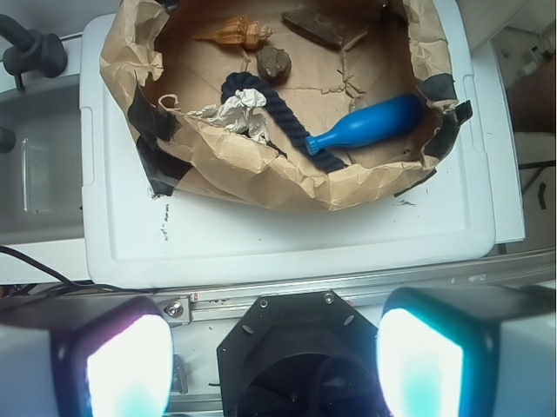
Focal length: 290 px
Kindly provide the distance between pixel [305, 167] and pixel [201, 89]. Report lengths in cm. 13.4 centimetres.
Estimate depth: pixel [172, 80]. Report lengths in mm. 291 millimetres.
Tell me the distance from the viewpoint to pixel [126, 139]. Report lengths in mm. 293 millimetres.
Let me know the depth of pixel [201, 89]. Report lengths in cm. 29.1 centimetres.
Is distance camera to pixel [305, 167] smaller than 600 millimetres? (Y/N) Y.
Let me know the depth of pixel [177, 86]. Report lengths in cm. 29.1 centimetres.
